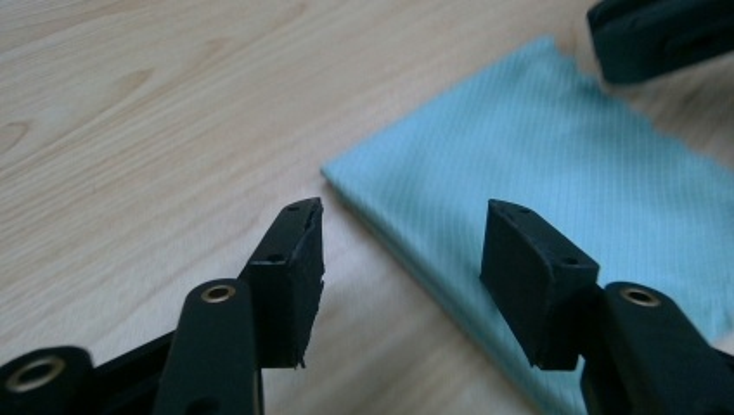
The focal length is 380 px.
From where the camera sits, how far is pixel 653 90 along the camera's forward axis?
6.74 inches

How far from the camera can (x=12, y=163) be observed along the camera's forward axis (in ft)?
0.461

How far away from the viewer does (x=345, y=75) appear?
170mm

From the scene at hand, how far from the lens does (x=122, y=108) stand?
0.156 metres

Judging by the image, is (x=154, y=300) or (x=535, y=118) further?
(x=535, y=118)

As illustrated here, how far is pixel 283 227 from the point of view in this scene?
85mm

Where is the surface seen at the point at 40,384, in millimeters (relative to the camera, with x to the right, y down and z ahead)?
(-45, 24, 51)

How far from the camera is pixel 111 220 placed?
13.0cm

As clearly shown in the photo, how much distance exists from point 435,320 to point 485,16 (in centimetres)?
16.2

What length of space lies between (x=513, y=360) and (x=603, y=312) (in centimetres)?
4.6

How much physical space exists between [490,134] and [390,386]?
0.104m

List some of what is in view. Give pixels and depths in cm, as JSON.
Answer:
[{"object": "cloth", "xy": [554, 173], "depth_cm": 14.4}]

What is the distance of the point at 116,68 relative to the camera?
168 mm

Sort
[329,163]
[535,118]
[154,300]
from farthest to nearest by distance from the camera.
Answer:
[535,118]
[329,163]
[154,300]

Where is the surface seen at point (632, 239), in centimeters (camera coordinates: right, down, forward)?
(9.3, 1.1, 13.1)

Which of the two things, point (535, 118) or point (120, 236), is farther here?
point (535, 118)

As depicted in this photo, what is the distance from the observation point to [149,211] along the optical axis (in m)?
0.132

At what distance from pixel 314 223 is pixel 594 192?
4.36 inches
